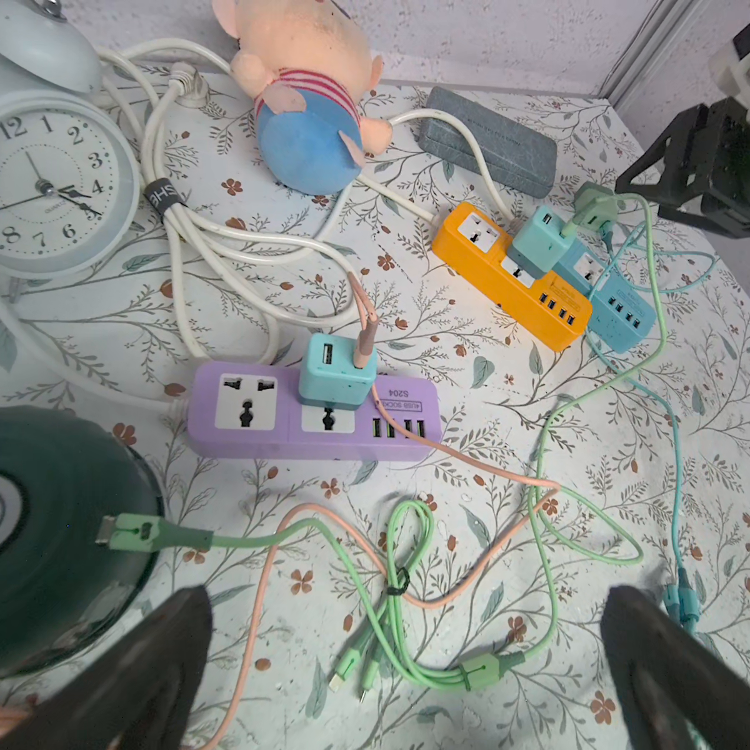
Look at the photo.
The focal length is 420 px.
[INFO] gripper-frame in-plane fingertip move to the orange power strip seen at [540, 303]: 109 mm to the right, 29 mm down
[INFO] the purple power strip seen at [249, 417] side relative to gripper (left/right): left
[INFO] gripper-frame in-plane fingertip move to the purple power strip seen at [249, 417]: 99 mm to the left, 47 mm down
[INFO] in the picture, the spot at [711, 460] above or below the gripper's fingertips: above
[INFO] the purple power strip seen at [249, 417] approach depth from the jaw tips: 148 mm
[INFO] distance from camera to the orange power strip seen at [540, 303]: 372 mm
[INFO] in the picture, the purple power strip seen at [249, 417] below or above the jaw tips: above
